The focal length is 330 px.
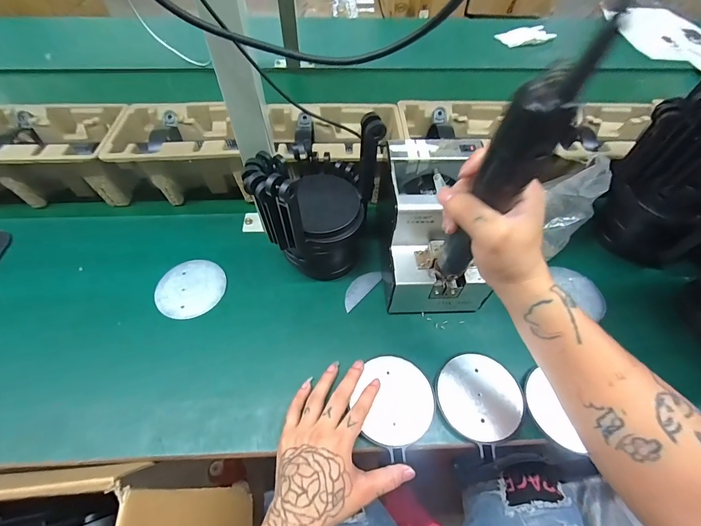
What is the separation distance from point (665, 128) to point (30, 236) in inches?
33.88

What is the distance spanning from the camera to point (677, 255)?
1.501 ft

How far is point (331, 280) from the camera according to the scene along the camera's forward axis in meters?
0.487

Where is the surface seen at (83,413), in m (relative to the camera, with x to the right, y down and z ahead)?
(-0.294, 0.166, 0.366)

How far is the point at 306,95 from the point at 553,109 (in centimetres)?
76.8

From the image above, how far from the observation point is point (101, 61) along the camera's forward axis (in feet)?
2.993

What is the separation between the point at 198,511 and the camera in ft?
1.135

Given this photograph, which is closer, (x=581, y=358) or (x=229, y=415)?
(x=581, y=358)

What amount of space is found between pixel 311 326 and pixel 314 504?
196 mm

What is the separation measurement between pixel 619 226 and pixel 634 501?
1.213ft

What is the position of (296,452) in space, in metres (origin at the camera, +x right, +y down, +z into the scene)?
(-0.054, 0.189, 0.331)

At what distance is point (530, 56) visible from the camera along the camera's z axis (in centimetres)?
95.0

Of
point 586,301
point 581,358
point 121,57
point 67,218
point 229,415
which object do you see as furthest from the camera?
point 121,57

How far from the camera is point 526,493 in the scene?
50.7cm

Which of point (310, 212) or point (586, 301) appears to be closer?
point (310, 212)

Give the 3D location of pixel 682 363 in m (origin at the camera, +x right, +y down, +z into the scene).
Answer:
(0.443, 0.134, 0.443)

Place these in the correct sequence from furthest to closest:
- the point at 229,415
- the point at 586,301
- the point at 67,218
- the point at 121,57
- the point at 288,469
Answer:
the point at 121,57
the point at 67,218
the point at 586,301
the point at 229,415
the point at 288,469

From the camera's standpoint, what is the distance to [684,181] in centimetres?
37.9

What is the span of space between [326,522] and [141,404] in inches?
9.35

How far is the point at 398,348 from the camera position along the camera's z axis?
1.415ft

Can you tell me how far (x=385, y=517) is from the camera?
1.644 ft

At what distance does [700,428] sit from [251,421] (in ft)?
1.291

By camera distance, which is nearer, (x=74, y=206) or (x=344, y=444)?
(x=344, y=444)
